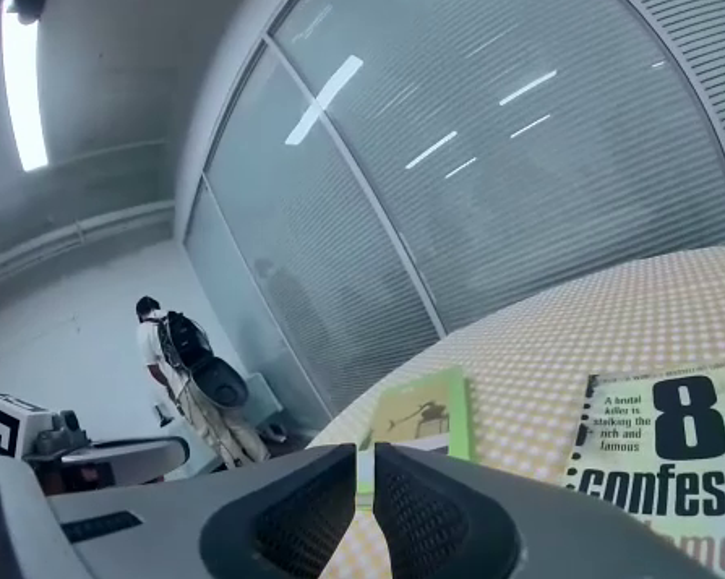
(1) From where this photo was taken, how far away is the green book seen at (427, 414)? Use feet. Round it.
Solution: ~1 foot
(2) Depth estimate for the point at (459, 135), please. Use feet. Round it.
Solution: ~2 feet
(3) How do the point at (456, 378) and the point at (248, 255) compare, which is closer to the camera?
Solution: The point at (456, 378)
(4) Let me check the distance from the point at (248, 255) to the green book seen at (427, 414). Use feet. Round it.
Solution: ~5 feet
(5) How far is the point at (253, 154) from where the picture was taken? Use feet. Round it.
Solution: ~4 feet
